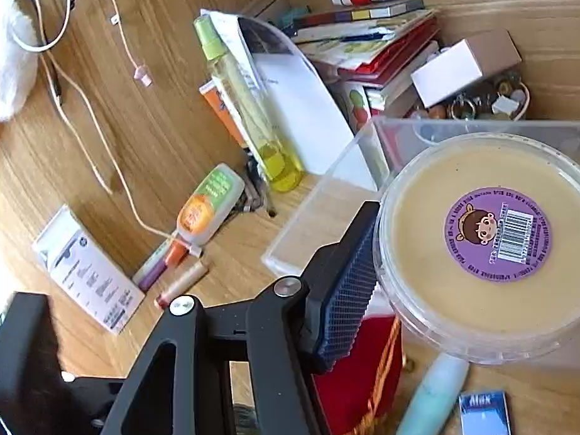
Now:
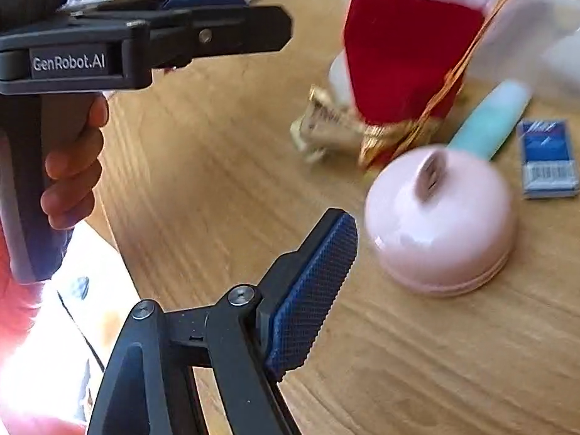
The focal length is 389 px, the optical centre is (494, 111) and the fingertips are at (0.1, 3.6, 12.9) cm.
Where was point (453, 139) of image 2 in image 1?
[399, 427]
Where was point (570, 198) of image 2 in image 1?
out of view
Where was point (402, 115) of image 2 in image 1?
[345, 429]
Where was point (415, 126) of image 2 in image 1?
[361, 430]
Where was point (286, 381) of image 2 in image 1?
out of view
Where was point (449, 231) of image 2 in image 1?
out of view
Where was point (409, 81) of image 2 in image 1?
[343, 401]
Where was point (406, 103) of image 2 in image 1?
[346, 420]
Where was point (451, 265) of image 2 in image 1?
out of view
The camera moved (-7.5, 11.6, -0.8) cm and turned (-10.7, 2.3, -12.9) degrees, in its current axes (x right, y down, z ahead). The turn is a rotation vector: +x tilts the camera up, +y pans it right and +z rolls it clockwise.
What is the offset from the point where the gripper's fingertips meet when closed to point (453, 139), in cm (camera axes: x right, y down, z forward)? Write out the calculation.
Match in image 1: (399, 427)
Lens distortion: too large to triangulate
Depth by eye ≈ 20.5 cm
Right of the camera = (x − centre x) × depth / focal length = (453 − 494) × 20.5 / 389 = -2.2 cm
Down from the camera = (y − centre y) × depth / focal length = (139 − 111) × 20.5 / 389 = 1.5 cm
Offset = (right, down, depth) − fingertips = (-2.2, 1.5, 20.5) − (0.1, 3.6, 12.9) = (-2.3, -2.1, 7.6) cm
Between the fingers? no
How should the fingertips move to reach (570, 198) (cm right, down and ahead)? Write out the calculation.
Match in image 1: out of view, so can't triangulate
Depth by eye ≈ 18.7 cm
Right of the camera = (x − centre x) × depth / focal length = (570 − 494) × 18.7 / 389 = 3.7 cm
Down from the camera = (y − centre y) × depth / focal length = (198 − 111) × 18.7 / 389 = 4.2 cm
Offset = (right, down, depth) − fingertips = (3.7, 4.2, 18.7) − (0.1, 3.6, 12.9) = (3.6, 0.6, 5.8) cm
Between the fingers? no
